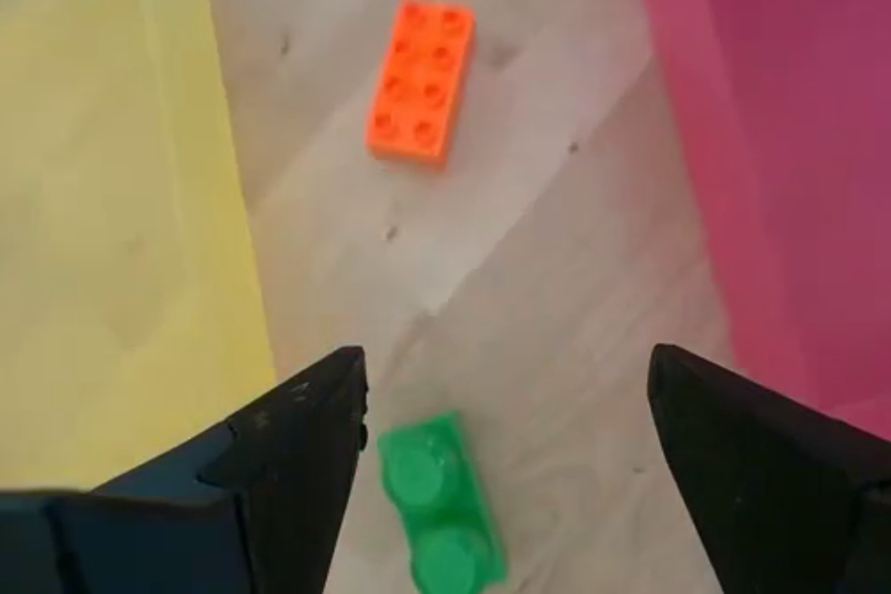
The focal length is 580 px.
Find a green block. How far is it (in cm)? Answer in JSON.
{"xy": [440, 505], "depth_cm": 19.8}
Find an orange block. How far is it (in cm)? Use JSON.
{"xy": [422, 102], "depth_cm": 22.9}
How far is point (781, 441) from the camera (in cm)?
6.9
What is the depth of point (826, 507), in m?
0.062
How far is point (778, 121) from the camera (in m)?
0.232
